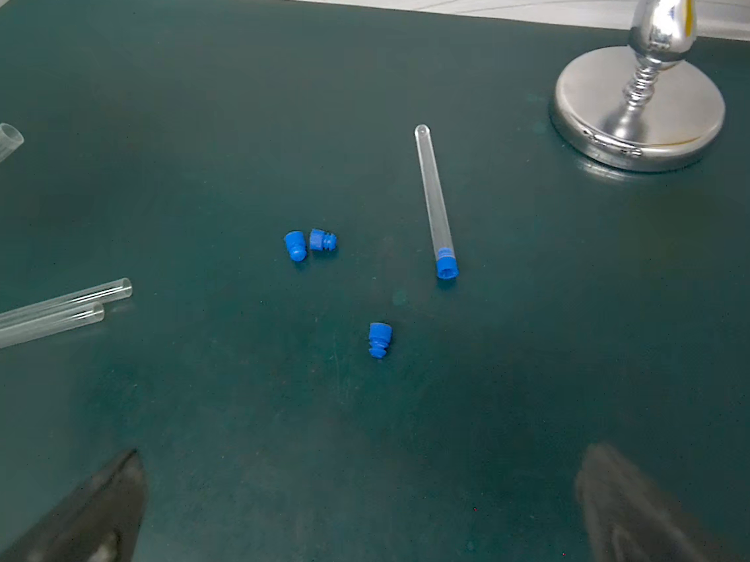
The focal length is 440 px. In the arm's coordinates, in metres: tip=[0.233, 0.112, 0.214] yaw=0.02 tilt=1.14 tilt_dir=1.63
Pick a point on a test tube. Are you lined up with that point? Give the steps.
Test tube: pixel (443, 244)
Spot straight below the gripper: (396, 558)
Gap right in the picture ≈ 0.048 m
Gap up in the picture ≈ 0.197 m
Picture right, in the arm's axes = (cos(yaw), sin(yaw)) = (cos(0.02), sin(0.02)) = (1.000, 0.020)
Picture up, in the arm's axes = (-sin(yaw), cos(yaw)) = (-0.020, 1.000)
Move = gap right * picture right + gap up * picture up = 0.048 * (1.000, 0.020) + 0.197 * (-0.020, 1.000) = (0.044, 0.198) m
New position = tip + move = (0.233, 0.112) + (0.044, 0.198) = (0.277, 0.310) m
Length of the move = sqrt(0.044^2 + 0.198^2) = 0.203 m
Lined up (within 0.02 m)? 0.203 >= 0.02, so no
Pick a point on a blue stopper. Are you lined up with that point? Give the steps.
Blue stopper: pixel (293, 239)
Spot straight below the gripper: (396, 558)
Gap right in the picture ≈ -0.076 m
Gap up in the picture ≈ 0.203 m
Picture right, in the arm's axes = (cos(yaw), sin(yaw)) = (cos(0.02), sin(0.02)) = (1.000, 0.020)
Picture up, in the arm's axes = (-sin(yaw), cos(yaw)) = (-0.020, 1.000)
Move = gap right * picture right + gap up * picture up = -0.076 * (1.000, 0.020) + 0.203 * (-0.020, 1.000) = (-0.080, 0.201) m
New position = tip + move = (0.233, 0.112) + (-0.080, 0.201) = (0.153, 0.313) m
Length of the move = sqrt((-0.080)^2 + 0.201^2) = 0.216 m
Lined up (within 0.02 m)? 0.216 >= 0.02, so no
